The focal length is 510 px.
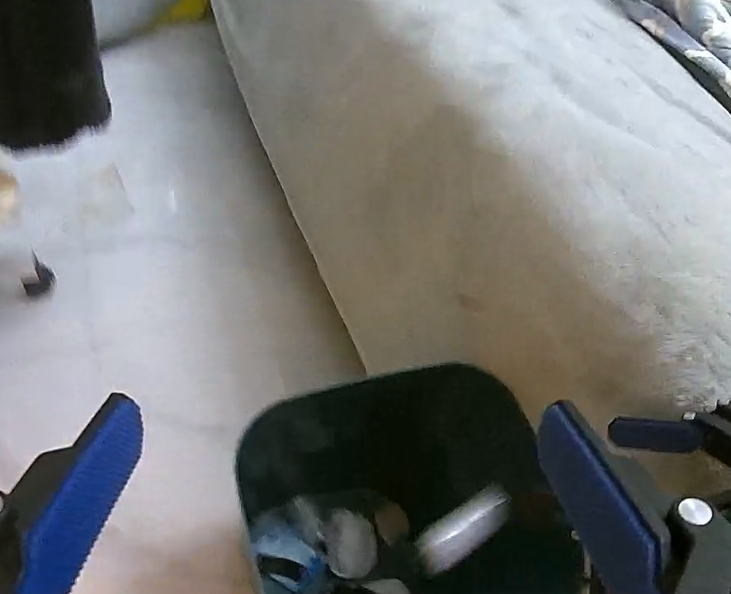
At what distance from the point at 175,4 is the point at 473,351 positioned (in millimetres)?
1254

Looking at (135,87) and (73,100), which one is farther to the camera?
(135,87)

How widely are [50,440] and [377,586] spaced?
1.358ft

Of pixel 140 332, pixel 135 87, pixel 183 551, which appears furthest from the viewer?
pixel 135 87

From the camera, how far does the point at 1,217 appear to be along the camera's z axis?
34.5 centimetres

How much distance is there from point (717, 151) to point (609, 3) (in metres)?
0.559

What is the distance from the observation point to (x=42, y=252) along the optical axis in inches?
25.81

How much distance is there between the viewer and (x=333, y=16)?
1.841 ft

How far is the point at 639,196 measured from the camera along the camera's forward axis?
1.068ft

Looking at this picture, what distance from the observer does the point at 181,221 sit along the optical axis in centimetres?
76.3

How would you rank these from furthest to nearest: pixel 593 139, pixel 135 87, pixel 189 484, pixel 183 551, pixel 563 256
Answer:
1. pixel 135 87
2. pixel 189 484
3. pixel 183 551
4. pixel 593 139
5. pixel 563 256

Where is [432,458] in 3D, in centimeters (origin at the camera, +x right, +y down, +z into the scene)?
(6.6, 15.7, 47.4)

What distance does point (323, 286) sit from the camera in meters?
0.754

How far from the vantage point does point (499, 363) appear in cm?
37.6

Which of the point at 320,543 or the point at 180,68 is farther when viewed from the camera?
the point at 180,68

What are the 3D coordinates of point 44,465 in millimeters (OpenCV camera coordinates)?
(-59, 33, 77)

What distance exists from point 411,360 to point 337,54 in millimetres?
364

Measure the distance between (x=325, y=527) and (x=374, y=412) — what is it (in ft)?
0.640

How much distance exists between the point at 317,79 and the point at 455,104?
0.871ft

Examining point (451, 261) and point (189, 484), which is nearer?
point (451, 261)

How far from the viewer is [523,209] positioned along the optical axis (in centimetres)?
35.0

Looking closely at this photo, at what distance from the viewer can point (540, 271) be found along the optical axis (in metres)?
0.337

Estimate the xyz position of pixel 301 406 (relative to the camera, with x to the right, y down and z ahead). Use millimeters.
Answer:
(-44, 76, 345)
